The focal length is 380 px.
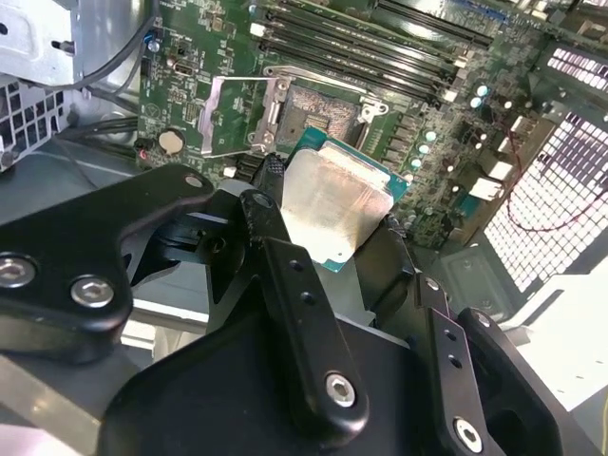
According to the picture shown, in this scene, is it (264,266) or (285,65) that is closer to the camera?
(264,266)

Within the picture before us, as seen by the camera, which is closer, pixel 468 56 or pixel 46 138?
pixel 468 56

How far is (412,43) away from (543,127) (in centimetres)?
11.8

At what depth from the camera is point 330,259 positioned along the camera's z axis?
15.3 cm

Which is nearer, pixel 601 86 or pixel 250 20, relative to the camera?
pixel 601 86

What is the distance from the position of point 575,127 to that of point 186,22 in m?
0.282

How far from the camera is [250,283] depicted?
8.8 cm

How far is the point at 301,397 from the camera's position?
0.060 m

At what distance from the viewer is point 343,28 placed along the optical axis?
0.876 ft

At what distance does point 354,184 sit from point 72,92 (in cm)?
29.5

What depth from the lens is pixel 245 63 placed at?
0.285 metres

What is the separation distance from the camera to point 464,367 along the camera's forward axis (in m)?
0.082

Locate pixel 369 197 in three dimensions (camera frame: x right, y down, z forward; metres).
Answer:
(0.025, -0.011, 0.141)

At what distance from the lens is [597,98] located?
234 mm

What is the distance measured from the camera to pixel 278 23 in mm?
265

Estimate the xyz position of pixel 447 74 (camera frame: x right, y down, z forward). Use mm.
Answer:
(109, -114, 280)
